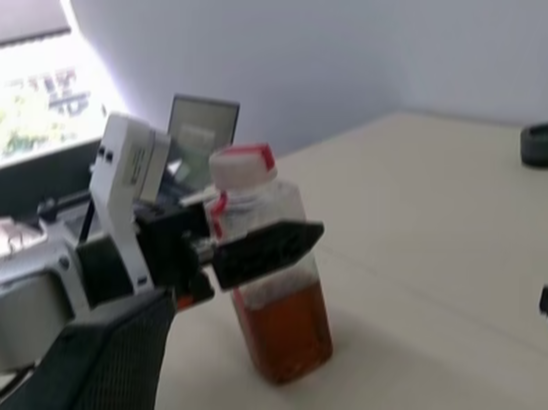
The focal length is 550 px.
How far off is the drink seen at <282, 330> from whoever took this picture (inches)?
13.7

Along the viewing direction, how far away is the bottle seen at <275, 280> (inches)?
13.1

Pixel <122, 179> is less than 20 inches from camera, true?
Yes

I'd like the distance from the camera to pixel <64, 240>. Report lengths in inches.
11.5

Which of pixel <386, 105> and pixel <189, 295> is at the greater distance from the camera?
pixel <386, 105>

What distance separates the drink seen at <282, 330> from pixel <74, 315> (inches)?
5.1

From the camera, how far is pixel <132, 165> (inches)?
11.0

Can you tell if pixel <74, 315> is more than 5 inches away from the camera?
Yes

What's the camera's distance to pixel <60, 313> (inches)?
10.9

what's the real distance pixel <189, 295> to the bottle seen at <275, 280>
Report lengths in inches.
2.1

